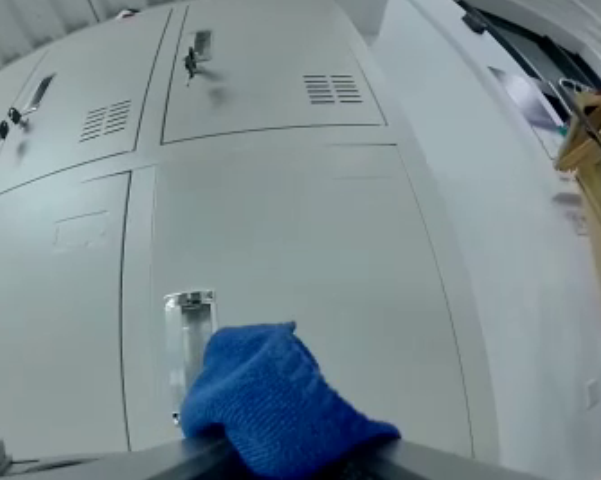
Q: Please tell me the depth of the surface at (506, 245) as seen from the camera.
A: 55.4 cm.
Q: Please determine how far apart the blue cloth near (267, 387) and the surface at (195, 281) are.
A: 17.1 cm.
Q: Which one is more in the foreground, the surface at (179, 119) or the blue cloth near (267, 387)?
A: The blue cloth near (267, 387).
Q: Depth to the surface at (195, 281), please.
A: 22.0 cm.
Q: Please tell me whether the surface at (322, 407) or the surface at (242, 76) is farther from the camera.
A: The surface at (242, 76).
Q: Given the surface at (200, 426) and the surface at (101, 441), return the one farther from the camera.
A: The surface at (101, 441).
